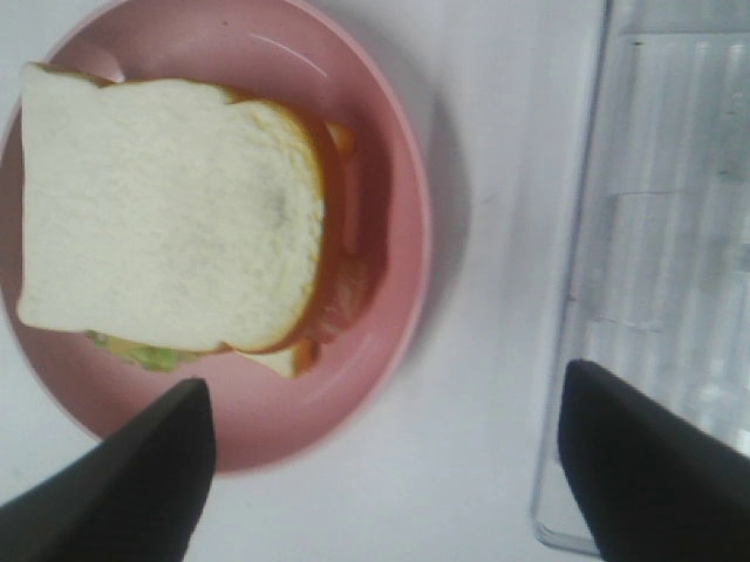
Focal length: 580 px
Operator: Is the thick bread slice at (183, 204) too wide for the jaws at an opening of 0.2 m? (Y/N)
Robot: N.
Operator: Quick one: in the image, is the thick bread slice down or up from the plate at (279, 49)?
Robot: down
